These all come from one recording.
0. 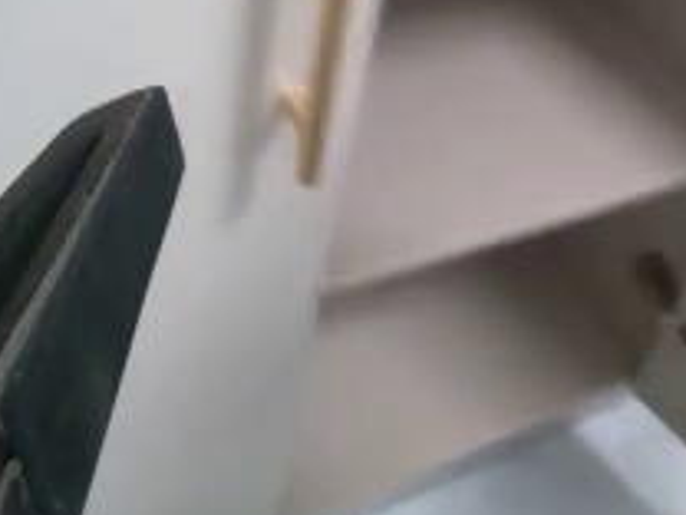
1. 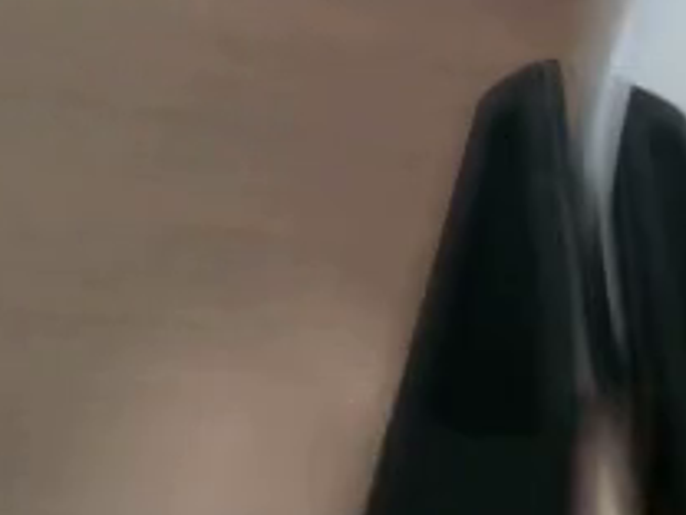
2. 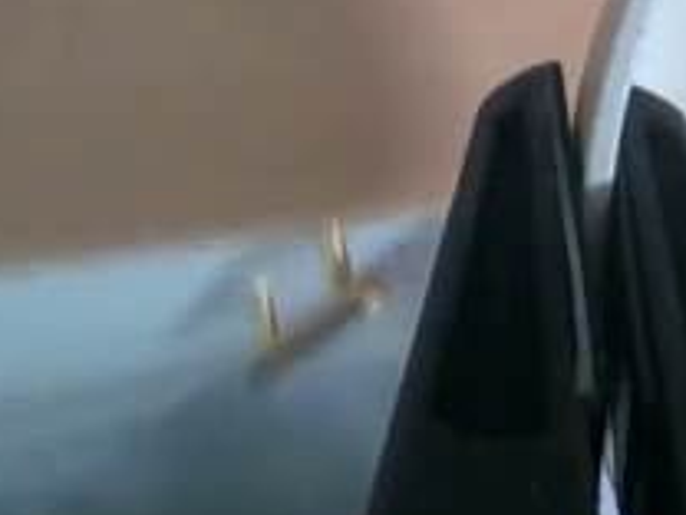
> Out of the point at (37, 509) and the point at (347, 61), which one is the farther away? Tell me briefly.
The point at (37, 509), by depth.
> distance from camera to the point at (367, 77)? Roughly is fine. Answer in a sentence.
The point at (367, 77) sits about 27 centimeters away.
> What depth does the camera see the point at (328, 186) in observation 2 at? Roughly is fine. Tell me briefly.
Estimated at 26 centimeters.
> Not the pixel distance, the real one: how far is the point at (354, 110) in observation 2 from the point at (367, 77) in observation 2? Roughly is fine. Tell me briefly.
Just about 1 centimeter.
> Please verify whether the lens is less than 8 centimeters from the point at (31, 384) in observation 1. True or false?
False
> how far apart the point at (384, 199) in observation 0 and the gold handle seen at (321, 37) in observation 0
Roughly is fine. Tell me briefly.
25 centimeters
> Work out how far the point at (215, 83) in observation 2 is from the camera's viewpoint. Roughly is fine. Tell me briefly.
25 centimeters or so.
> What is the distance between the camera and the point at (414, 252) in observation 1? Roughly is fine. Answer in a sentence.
It's 17 centimeters away.
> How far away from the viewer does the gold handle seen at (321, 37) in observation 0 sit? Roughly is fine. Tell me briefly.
Depth: 43 centimeters.
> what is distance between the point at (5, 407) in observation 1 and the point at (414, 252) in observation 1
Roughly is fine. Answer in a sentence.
They're about 6 centimeters apart.
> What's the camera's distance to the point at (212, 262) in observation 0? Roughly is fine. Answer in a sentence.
It's about 53 centimeters away.
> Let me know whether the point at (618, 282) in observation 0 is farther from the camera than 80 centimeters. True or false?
True
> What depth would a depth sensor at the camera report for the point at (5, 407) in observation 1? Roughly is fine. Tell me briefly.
Maybe 17 centimeters.
